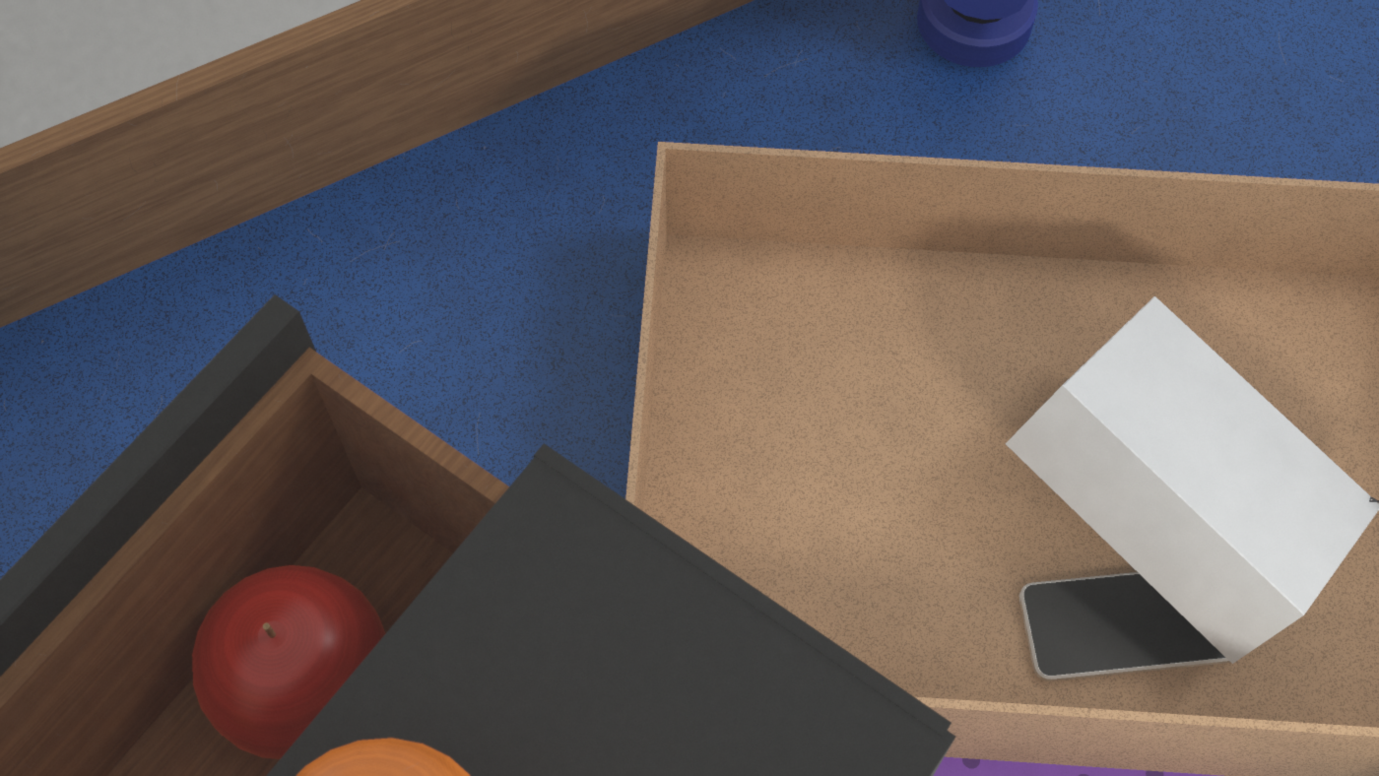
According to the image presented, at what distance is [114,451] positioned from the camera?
1.21 meters

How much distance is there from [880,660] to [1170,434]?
24.8cm

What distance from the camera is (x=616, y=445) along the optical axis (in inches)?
47.90

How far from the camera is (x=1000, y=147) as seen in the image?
133.4 cm

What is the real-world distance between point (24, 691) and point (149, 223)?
2.402ft

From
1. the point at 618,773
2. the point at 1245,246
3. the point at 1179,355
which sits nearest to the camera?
the point at 618,773

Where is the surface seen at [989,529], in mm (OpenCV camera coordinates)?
(214, 101, 1186)

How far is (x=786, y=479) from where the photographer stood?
1.20 metres

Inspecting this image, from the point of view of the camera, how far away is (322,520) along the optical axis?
2.302ft

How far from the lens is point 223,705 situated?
24.29 inches

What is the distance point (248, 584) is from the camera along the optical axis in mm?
634

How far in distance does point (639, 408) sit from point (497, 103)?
36.2 centimetres

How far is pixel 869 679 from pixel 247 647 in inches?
9.28

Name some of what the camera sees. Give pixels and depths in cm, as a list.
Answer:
- box [1196, 481]: 106.9 cm

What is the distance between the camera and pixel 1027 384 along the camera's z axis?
1237 mm

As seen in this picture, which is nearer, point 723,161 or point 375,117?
point 723,161

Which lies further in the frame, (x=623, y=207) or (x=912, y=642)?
(x=623, y=207)

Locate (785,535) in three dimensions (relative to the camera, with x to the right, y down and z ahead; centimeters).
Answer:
(6.8, 10.5, 118.3)
